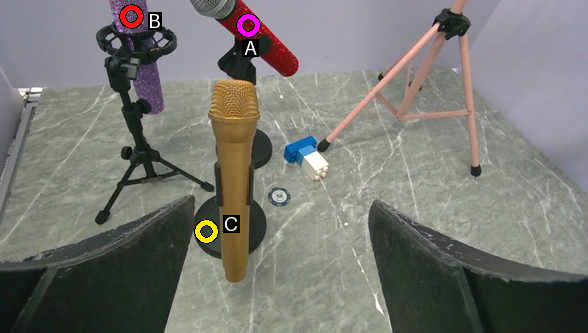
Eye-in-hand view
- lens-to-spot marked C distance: 46cm
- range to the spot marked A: 39cm
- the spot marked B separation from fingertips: 35cm
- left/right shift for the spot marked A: 6cm left
